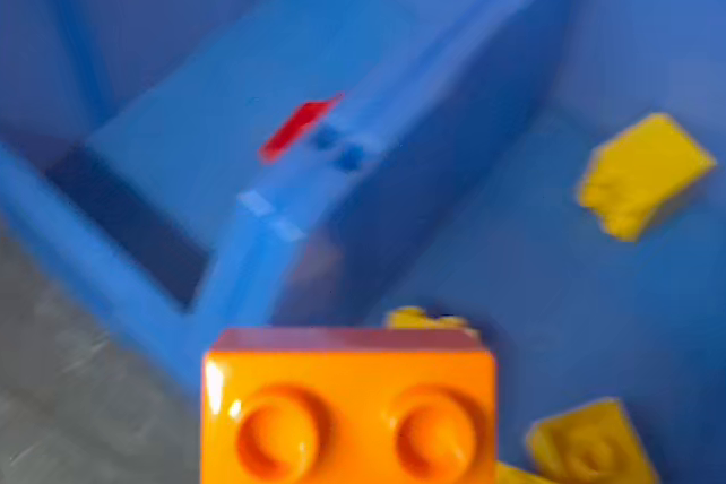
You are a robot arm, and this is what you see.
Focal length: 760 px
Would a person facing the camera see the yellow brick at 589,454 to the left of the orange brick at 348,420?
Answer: yes
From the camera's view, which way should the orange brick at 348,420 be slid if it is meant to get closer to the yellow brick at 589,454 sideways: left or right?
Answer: right
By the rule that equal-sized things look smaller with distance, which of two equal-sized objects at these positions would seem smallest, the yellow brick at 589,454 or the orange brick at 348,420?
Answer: the yellow brick
